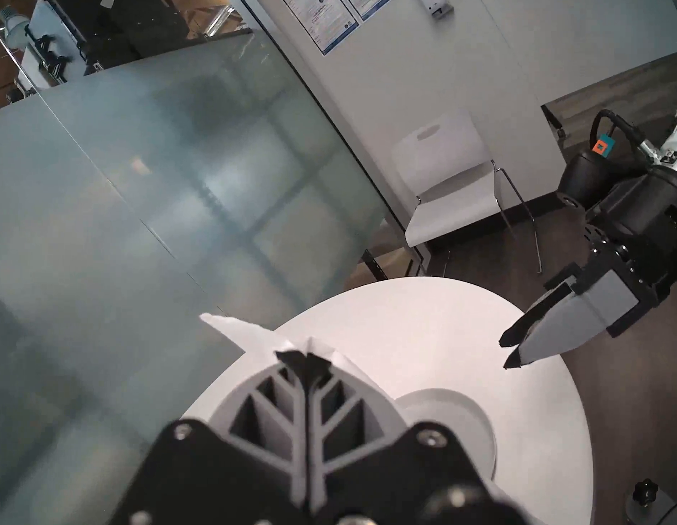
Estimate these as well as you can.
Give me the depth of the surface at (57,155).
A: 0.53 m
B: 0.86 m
B
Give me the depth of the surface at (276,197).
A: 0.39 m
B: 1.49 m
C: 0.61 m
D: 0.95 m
B
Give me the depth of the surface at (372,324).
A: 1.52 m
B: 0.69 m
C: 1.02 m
B
